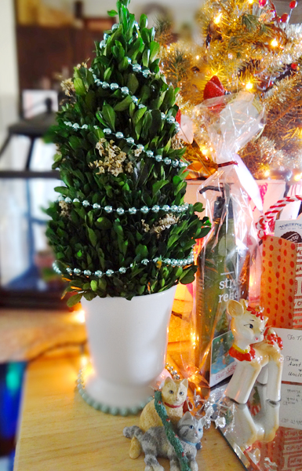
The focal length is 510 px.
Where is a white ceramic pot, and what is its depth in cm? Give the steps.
Pixel: (127, 346)
Edges: (111, 407), (140, 296)
Apparent size = √((140 - 111)² + (407 - 296)²) = 115 px
True size ≈ 10.5 cm
Distance = focal length · true size / apparent size = 510 · 10.5 / 115 = 46.6 cm
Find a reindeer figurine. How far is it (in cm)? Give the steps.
Pixel: (253, 353)
Edges: (246, 301), (267, 398)
Apparent size = √((267 - 246)² + (398 - 301)²) = 99 px
True size ≈ 9.0 cm
Distance = focal length · true size / apparent size = 510 · 9.0 / 99 = 46.4 cm
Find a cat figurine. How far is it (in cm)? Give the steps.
Pixel: (170, 405)
Edges: (129, 455), (186, 379)
Apparent size = √((186 - 129)² + (455 - 379)²) = 95 px
True size ≈ 7.9 cm
Distance = focal length · true size / apparent size = 510 · 7.9 / 95 = 42.4 cm
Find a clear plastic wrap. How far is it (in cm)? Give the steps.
Pixel: (224, 236)
Edges: (208, 385), (236, 95)
Apparent size = √((236 - 208)² + (385 - 95)²) = 291 px
True size ≈ 28.3 cm
Distance = focal length · true size / apparent size = 510 · 28.3 / 291 = 49.6 cm
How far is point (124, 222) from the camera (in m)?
0.427
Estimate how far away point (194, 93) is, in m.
0.574
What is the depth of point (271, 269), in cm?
51.4
